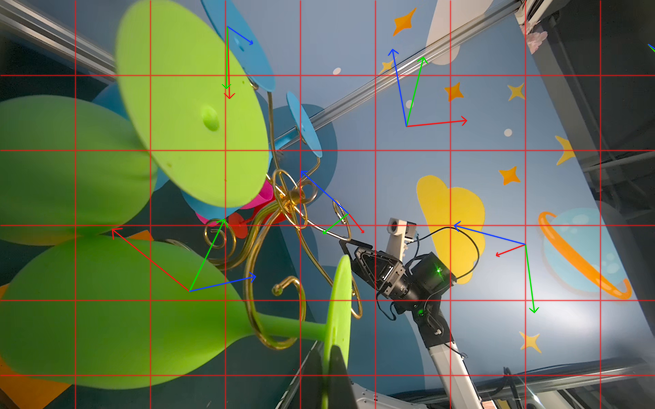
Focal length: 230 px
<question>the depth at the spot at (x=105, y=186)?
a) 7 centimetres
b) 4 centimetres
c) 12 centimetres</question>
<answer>c) 12 centimetres</answer>
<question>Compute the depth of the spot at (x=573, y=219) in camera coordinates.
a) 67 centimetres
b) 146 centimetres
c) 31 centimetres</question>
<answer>a) 67 centimetres</answer>
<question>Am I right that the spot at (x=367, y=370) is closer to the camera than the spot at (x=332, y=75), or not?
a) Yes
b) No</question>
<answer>b) No</answer>
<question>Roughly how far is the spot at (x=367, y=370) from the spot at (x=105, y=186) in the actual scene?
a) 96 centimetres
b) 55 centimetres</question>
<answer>a) 96 centimetres</answer>
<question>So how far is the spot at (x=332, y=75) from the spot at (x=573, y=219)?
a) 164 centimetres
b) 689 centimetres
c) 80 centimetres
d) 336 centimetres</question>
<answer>c) 80 centimetres</answer>
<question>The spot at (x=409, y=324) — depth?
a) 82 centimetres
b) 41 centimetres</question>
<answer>a) 82 centimetres</answer>
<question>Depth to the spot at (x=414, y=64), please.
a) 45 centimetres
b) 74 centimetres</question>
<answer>b) 74 centimetres</answer>
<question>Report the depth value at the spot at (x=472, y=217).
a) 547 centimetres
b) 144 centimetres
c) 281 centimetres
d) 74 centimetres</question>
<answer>d) 74 centimetres</answer>
